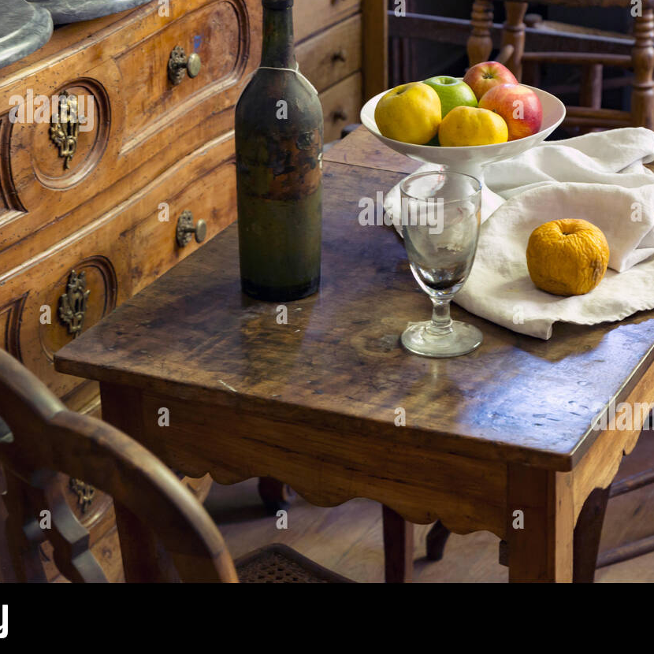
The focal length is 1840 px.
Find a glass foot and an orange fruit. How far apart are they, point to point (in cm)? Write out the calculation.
Glass foot: pixel (440, 340), depth ~ 160.5 cm
Orange fruit: pixel (567, 256), depth ~ 163.6 cm
Difference in the image plane ~ 13.4 cm
Depth difference = 163.6 - 160.5 = 3.1 cm
Straight-line distance = sqrt(difference in the image plane**2 + depth difference**2) = sqrt(13.4**2 + 3.1**2) = 13.8 cm
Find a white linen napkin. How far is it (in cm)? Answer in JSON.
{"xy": [596, 201], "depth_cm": 175.3}
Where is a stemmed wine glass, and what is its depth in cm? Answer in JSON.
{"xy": [441, 254], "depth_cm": 156.9}
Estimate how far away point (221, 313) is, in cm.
165.8
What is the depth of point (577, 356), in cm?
158.2
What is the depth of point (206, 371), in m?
1.56
